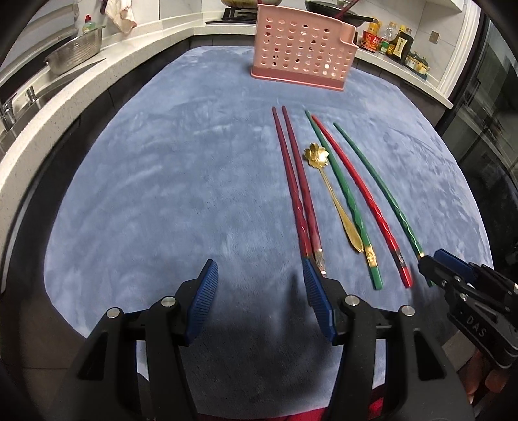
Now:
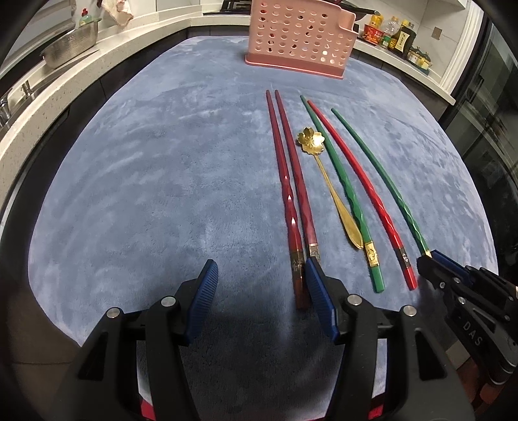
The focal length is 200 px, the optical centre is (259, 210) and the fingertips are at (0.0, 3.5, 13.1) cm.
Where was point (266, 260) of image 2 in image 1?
[280, 263]
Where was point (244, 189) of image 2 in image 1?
[259, 202]
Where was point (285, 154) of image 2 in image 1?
[293, 169]
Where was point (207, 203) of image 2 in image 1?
[227, 214]
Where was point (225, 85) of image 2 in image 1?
[234, 100]
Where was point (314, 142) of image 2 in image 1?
[319, 157]
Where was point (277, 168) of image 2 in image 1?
[287, 182]
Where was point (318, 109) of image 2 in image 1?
[322, 124]
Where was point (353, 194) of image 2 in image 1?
[354, 203]
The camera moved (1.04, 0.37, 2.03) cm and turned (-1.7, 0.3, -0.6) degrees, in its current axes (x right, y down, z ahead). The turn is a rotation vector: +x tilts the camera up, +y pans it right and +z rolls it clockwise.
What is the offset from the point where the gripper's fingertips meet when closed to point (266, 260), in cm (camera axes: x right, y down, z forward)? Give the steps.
Same point in image 1: (280, 263)
Lens distortion: too large to triangulate
Depth ≈ 12.7 cm
Right of the camera = (x - centre x) · depth / focal length = (266 - 259) · 12.7 / 200 = 0.4 cm
Down from the camera = (y - centre y) · depth / focal length = (260 - 210) · 12.7 / 200 = 3.2 cm
Offset = (right, down, depth) - fingertips = (0.4, 3.2, 12.7) - (0.0, 3.5, 13.1) = (0.4, -0.3, -0.4) cm
Between the fingers? yes
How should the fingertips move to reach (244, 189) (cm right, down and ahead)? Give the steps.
Same point in image 1: (259, 202)
Lens distortion: small
Without the rotation = (259, 202) rotated by (1.7, -0.3, 0.6) degrees = (258, 196)
Disparity in x = 258 - 244 = 14 px
Pixels from centre = 258 - 259 = -1 px
Depth = (focal length · move right - pixels from centre · move ahead) / disparity = (200 · 1.04 - (-1) · 2.03) / 14 = (208 - (-2.03)) / 14 = 210.03 / 14 = 15.0 cm
Right of the camera = (x - centre x) · depth / focal length = (244 - 259) · 15.0 / 200 = -1.1 cm
Down from the camera = (y - centre y) · depth / focal length = (189 - 210) · 15.0 / 200 = -1.6 cm
Offset = (right, down, depth) - fingertips = (-1.1, -1.6, 15.0) - (0.0, 3.5, 13.1) = (-1.1, -5.1, 1.9) cm
Between the fingers? no
